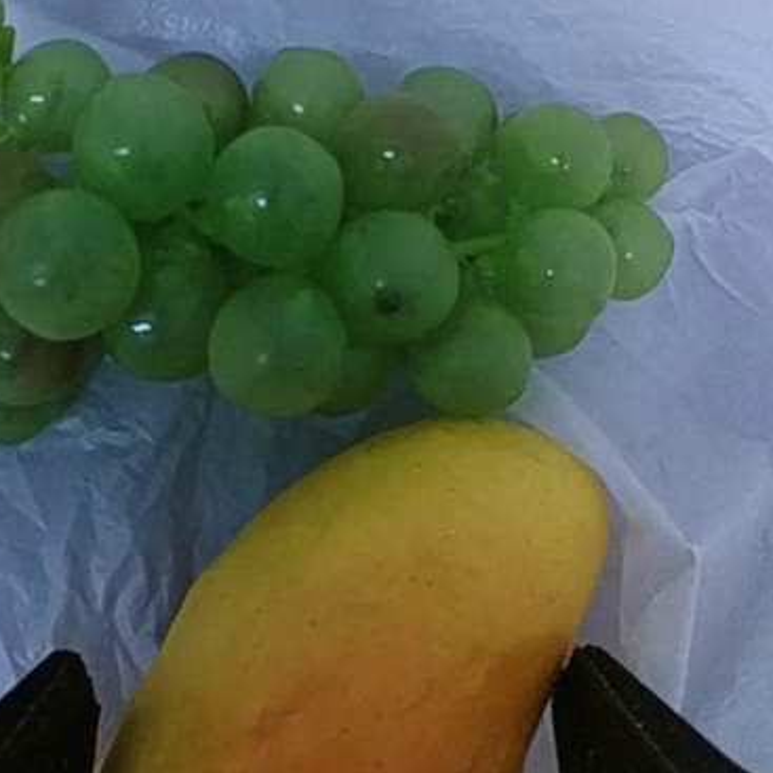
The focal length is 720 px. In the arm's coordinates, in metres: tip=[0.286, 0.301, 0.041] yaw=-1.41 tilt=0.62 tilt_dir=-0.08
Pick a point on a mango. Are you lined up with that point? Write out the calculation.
Mango: at (369, 597)
Spot straight below the gripper: (325, 698)
Gap right in the picture ≈ 0.004 m
Gap up in the picture ≈ 0.018 m
Picture right, in the arm's axes = (cos(yaw), sin(yaw)) = (cos(-1.41), sin(-1.41)) = (0.160, -0.987)
Picture up, in the arm's axes = (-sin(yaw), cos(yaw)) = (0.987, 0.160)
Move = gap right · picture right + gap up · picture up = 0.004 · (0.160, -0.987) + 0.018 · (0.987, 0.160) = (0.018, -0.001) m
New position = tip + move = (0.286, 0.301) + (0.018, -0.001) = (0.304, 0.300) m
Distance to move = √(0.018² + (-0.001)²) = 0.018 m
Lined up (within 0.02 m)? 0.018 < 0.02, so yes
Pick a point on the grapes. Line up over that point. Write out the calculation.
Grapes: at (264, 234)
Spot straight below the gripper: (325, 698)
Gap right in the picture ≈ -0.009 m
Gap up in the picture ≈ 0.063 m
Picture right, in the arm's axes = (cos(yaw), sin(yaw)) = (cos(-1.41), sin(-1.41)) = (0.160, -0.987)
Picture up, in the arm's axes = (-sin(yaw), cos(yaw)) = (0.987, 0.160)
Move = gap right · picture right + gap up · picture up = -0.009 · (0.160, -0.987) + 0.063 · (0.987, 0.160) = (0.061, 0.019) m
New position = tip + move = (0.286, 0.301) + (0.061, 0.019) = (0.347, 0.320) m
Distance to move = √(0.061² + 0.019²) = 0.064 m
Already lined up (within 0.02 m)? 0.064 ≥ 0.02, so no
